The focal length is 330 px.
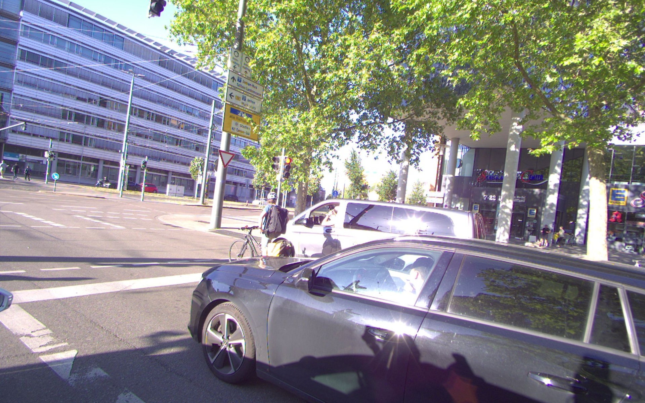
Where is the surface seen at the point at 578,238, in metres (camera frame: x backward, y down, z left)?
(-31.75, 2.55, -24.38)

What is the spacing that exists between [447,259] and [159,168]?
224 ft

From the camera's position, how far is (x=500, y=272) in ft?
6.59

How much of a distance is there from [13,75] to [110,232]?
54.2m

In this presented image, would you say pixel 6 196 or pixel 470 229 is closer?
pixel 470 229

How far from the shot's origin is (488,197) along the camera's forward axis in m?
34.0

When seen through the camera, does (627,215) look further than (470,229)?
Yes

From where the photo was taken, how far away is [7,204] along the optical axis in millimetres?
13726

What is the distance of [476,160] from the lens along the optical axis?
38.1m

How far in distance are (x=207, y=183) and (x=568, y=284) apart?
3283cm

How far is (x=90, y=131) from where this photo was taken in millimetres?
52631

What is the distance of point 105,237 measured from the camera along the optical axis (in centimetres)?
909

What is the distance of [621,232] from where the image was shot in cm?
3141

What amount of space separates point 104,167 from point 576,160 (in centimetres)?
6903

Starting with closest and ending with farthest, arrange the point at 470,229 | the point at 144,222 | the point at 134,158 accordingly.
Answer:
the point at 470,229 → the point at 144,222 → the point at 134,158

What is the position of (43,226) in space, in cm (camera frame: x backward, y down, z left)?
(-955, 46, 807)

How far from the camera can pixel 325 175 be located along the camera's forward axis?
48.8ft

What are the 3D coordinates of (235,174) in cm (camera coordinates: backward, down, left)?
(-7753, -823, 2073)

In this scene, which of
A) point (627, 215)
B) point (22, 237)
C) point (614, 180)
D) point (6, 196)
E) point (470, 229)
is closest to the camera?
point (470, 229)

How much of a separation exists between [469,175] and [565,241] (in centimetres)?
1167

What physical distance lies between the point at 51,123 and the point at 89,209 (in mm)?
44717

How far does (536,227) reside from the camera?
30.3 metres

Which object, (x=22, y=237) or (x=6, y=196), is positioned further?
(x=6, y=196)
